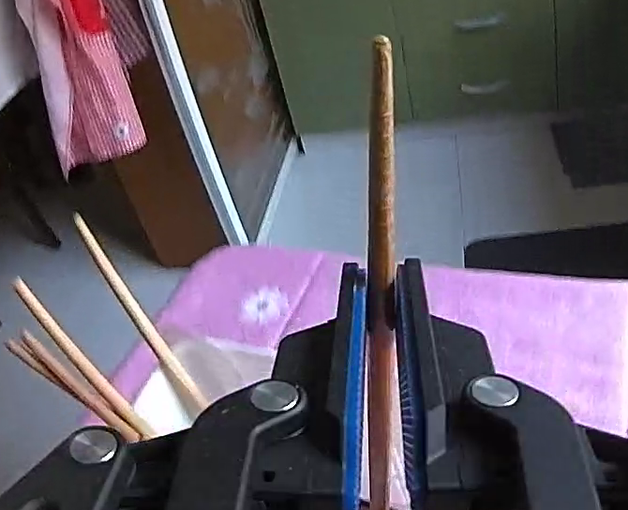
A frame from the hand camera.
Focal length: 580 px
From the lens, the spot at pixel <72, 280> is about 6ft away.
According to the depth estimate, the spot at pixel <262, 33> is 6ft from the camera.
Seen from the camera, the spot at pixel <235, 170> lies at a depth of 5ft.
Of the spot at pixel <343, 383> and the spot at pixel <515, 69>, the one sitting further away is the spot at pixel <515, 69>.
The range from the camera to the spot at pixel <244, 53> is 5ft.
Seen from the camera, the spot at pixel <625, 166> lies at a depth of 5ft.
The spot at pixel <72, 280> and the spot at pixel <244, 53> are 3ft apart.
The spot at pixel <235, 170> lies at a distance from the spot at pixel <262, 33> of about 2ft.
